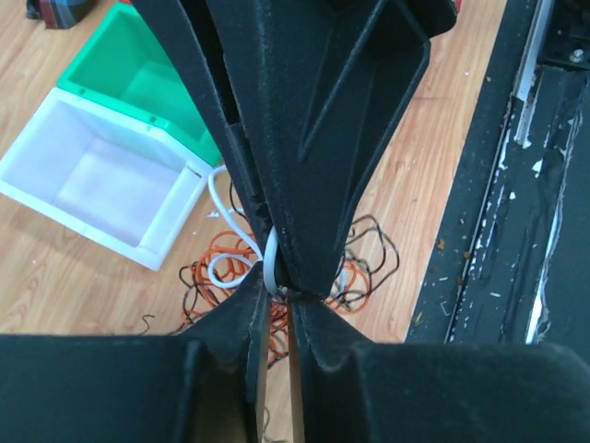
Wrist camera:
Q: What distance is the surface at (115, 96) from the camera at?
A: approximately 47.5 cm
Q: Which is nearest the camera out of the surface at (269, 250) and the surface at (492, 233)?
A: the surface at (269, 250)
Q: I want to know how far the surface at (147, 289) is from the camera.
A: approximately 40.8 cm
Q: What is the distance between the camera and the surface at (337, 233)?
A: approximately 10.8 cm
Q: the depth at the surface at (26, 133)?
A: approximately 38.8 cm
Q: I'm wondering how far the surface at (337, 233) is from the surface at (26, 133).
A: approximately 40.8 cm
